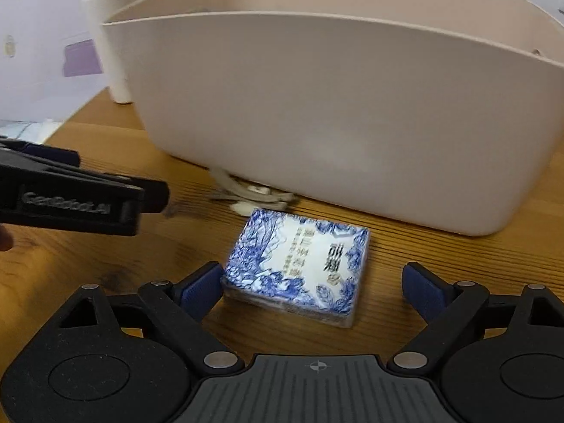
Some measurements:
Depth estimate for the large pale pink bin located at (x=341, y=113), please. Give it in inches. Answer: 5.4 inches.
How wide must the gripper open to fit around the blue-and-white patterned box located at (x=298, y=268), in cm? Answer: 6.5 centimeters.
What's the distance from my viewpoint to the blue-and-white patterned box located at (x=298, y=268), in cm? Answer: 14.6 centimeters.
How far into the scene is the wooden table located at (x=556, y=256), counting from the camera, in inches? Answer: 6.5 inches.
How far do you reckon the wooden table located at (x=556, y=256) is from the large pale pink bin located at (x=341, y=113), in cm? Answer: 16.8 centimeters.
